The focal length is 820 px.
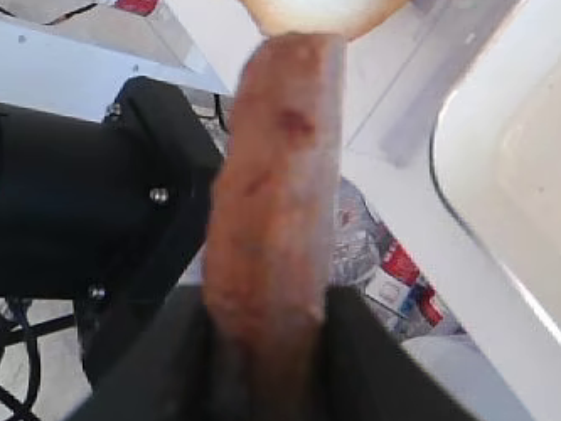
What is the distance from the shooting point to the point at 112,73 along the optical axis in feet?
3.223

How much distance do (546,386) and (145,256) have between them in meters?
0.223

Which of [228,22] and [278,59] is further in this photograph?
[228,22]

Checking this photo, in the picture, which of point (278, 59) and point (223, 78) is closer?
point (278, 59)

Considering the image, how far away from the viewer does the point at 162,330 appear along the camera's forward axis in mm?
102

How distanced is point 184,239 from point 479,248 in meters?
0.178

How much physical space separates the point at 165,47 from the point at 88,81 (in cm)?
15.9

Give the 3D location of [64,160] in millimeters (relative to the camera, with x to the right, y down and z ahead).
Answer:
(-104, -24, 396)

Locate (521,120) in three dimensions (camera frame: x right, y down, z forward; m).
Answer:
(0.084, -0.032, 0.290)

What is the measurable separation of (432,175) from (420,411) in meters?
0.207

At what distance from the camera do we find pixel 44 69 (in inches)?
36.89

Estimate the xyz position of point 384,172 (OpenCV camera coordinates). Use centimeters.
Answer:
(4.2, -1.5, 33.3)

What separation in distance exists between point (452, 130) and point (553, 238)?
4.9 centimetres

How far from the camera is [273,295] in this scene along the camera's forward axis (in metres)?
0.102

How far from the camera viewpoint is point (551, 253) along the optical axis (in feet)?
0.900

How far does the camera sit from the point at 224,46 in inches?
16.39

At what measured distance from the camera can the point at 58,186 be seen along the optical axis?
0.391 meters

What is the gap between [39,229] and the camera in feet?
1.297

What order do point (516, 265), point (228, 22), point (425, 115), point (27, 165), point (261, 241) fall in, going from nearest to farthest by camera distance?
point (261, 241) < point (516, 265) < point (425, 115) < point (27, 165) < point (228, 22)

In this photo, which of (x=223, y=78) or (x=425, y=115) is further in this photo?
(x=223, y=78)

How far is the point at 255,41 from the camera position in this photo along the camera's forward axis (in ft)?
1.304

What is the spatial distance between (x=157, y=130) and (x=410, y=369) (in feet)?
1.167

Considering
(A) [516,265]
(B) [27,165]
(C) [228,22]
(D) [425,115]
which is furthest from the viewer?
(C) [228,22]
